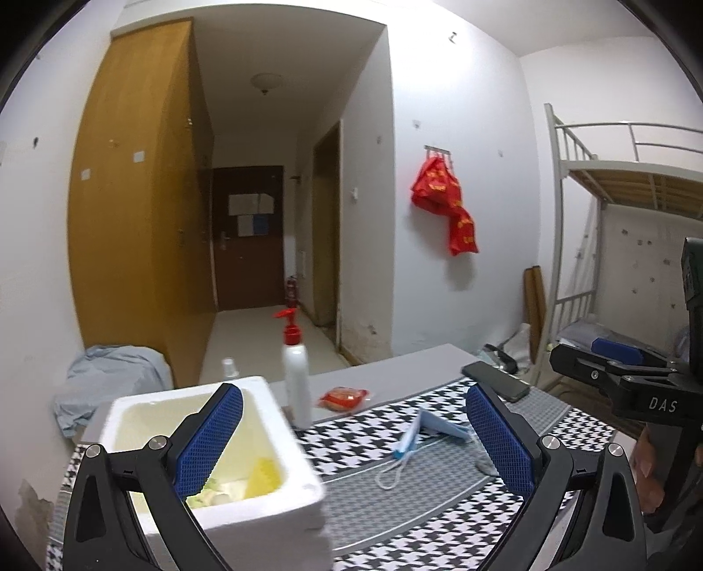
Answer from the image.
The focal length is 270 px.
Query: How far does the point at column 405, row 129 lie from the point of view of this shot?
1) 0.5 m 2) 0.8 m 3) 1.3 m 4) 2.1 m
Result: 3) 1.3 m
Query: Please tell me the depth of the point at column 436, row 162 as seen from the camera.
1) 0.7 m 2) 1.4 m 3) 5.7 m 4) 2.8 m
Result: 2) 1.4 m
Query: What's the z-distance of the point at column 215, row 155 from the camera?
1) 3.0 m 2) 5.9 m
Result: 1) 3.0 m
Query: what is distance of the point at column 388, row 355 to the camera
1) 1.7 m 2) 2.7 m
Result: 1) 1.7 m
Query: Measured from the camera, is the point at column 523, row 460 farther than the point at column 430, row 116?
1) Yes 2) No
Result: 2) No
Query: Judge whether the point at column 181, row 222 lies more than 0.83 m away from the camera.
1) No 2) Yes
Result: 2) Yes
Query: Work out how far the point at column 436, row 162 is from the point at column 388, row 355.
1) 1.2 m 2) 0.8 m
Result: 1) 1.2 m
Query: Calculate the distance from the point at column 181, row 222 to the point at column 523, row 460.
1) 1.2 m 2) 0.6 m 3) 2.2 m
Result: 3) 2.2 m
